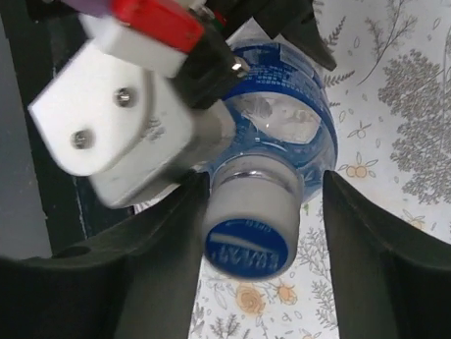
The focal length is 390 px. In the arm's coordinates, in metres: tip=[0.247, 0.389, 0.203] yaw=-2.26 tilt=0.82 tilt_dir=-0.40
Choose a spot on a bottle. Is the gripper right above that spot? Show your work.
Bottle: pixel (280, 152)
Going straight down, the gripper lands at: (265, 179)
Error right in the image ~ 0.007 m
Error up in the image ~ 0.011 m
Image right, in the arm's axes = (cos(yaw), sin(yaw)) = (cos(-2.26), sin(-2.26)) = (-0.636, -0.772)
Image up, in the arm's axes = (-sin(yaw), cos(yaw)) = (0.772, -0.636)
Move = error right * image right + error up * image up = 0.007 * (-0.636, -0.772) + 0.011 * (0.772, -0.636) = (0.004, -0.012) m
New position = tip + move = (0.247, 0.389) + (0.004, -0.012) = (0.251, 0.377) m
Length of the move = sqrt(0.004**2 + (-0.012)**2) = 0.013 m
Lined up (within 0.02 m)? 0.013 < 0.02, so yes
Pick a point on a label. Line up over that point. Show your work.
Label: pixel (243, 248)
Going straight down, the gripper lands at: (265, 179)
Error right in the image ~ 0.006 m, ignoring height (the point only appears left of the landing spot because of the viewpoint)
Error up in the image ~ -0.012 m
Image right, in the arm's axes = (cos(yaw), sin(yaw)) = (cos(-2.26), sin(-2.26)) = (-0.636, -0.772)
Image up, in the arm's axes = (-sin(yaw), cos(yaw)) = (0.772, -0.636)
Move = error right * image right + error up * image up = 0.006 * (-0.636, -0.772) + (-0.012) * (0.772, -0.636) = (-0.013, 0.003) m
New position = tip + move = (0.247, 0.389) + (-0.013, 0.003) = (0.234, 0.392) m
Length of the move = sqrt((-0.013)**2 + 0.003**2) = 0.013 m
Lined up before moving (within 0.02 m)? 0.013 < 0.02, so yes
